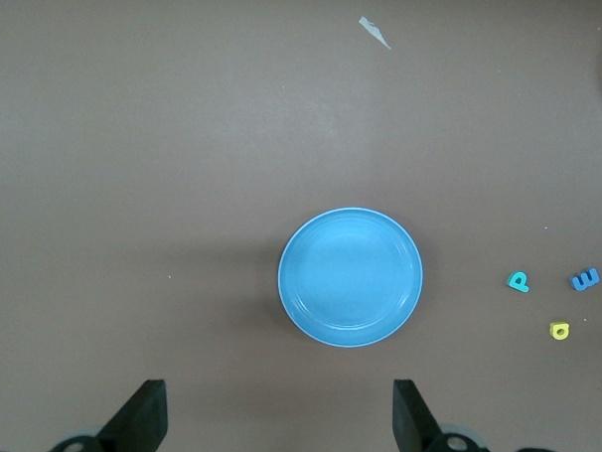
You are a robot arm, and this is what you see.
The blue plate @ column 352, row 272 is located 383 millimetres from the end effector's fingertips.
